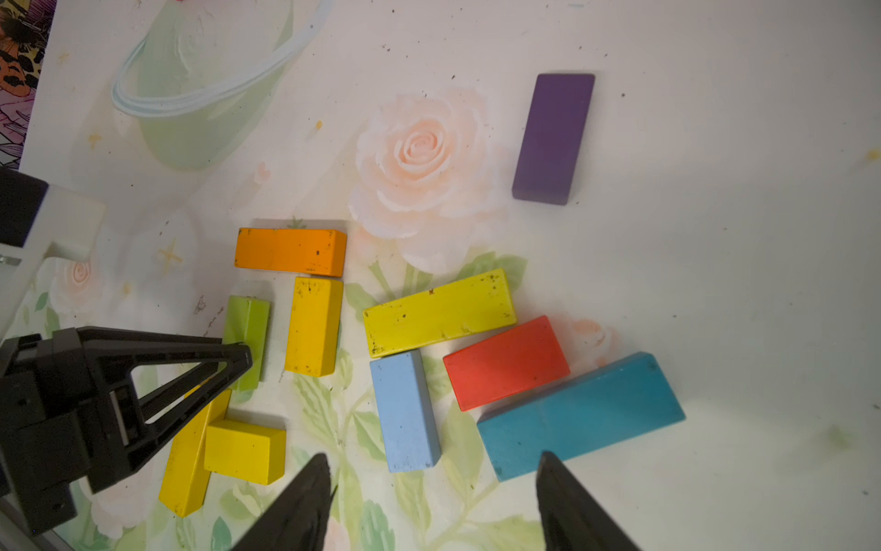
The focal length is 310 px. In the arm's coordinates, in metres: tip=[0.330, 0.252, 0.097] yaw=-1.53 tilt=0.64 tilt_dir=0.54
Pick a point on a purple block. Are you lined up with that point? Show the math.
Purple block: pixel (553, 138)
Spot straight below the gripper: (481, 399)
Offset right in the picture ~ 0.039 m
Offset up in the picture ~ 0.128 m
Picture right, in the arm's axes = (cos(yaw), sin(yaw)) = (cos(-1.53), sin(-1.53)) = (0.041, -0.999)
Picture up, in the arm's axes = (-sin(yaw), cos(yaw)) = (0.999, 0.041)
Move = offset right * picture right + offset up * picture up = 0.039 * (0.041, -0.999) + 0.128 * (0.999, 0.041) = (0.129, -0.034) m
Goal = tip + move = (0.330, 0.252) + (0.129, -0.034) = (0.459, 0.218) m
Distance to move = sqrt(0.129**2 + (-0.034)**2) = 0.133 m
Lined up (within 0.02 m)? 0.133 >= 0.02, so no
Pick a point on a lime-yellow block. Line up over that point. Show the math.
Lime-yellow block: pixel (439, 311)
Spot straight below the gripper: (481, 399)
Offset right in the picture ~ -0.023 m
Offset up in the picture ~ 0.043 m
Picture right, in the arm's axes = (cos(yaw), sin(yaw)) = (cos(-1.53), sin(-1.53)) = (0.041, -0.999)
Picture up, in the arm's axes = (-sin(yaw), cos(yaw)) = (0.999, 0.041)
Move = offset right * picture right + offset up * picture up = -0.023 * (0.041, -0.999) + 0.043 * (0.999, 0.041) = (0.042, 0.025) m
Goal = tip + move = (0.330, 0.252) + (0.042, 0.025) = (0.372, 0.277) m
Distance to move = sqrt(0.042**2 + 0.025**2) = 0.049 m
Already lined up (within 0.02 m)? 0.049 >= 0.02, so no
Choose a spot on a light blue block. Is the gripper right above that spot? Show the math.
Light blue block: pixel (404, 409)
Spot straight below the gripper: (481, 399)
Offset right in the picture ~ -0.044 m
Offset up in the picture ~ -0.009 m
Picture right, in the arm's axes = (cos(yaw), sin(yaw)) = (cos(-1.53), sin(-1.53)) = (0.041, -0.999)
Picture up, in the arm's axes = (-sin(yaw), cos(yaw)) = (0.999, 0.041)
Move = offset right * picture right + offset up * picture up = -0.044 * (0.041, -0.999) + (-0.009) * (0.999, 0.041) = (-0.011, 0.044) m
Goal = tip + move = (0.330, 0.252) + (-0.011, 0.044) = (0.319, 0.296) m
Distance to move = sqrt((-0.011)**2 + 0.044**2) = 0.045 m
Lined up (within 0.02 m)? 0.045 >= 0.02, so no
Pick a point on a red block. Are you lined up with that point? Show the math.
Red block: pixel (504, 362)
Spot straight below the gripper: (481, 399)
Offset right in the picture ~ 0.012 m
Offset up in the picture ~ 0.019 m
Picture right, in the arm's axes = (cos(yaw), sin(yaw)) = (cos(-1.53), sin(-1.53)) = (0.041, -0.999)
Picture up, in the arm's axes = (-sin(yaw), cos(yaw)) = (0.999, 0.041)
Move = offset right * picture right + offset up * picture up = 0.012 * (0.041, -0.999) + 0.019 * (0.999, 0.041) = (0.019, -0.011) m
Goal = tip + move = (0.330, 0.252) + (0.019, -0.011) = (0.349, 0.241) m
Distance to move = sqrt(0.019**2 + (-0.011)**2) = 0.022 m
Lined up (within 0.02 m)? 0.022 >= 0.02, so no
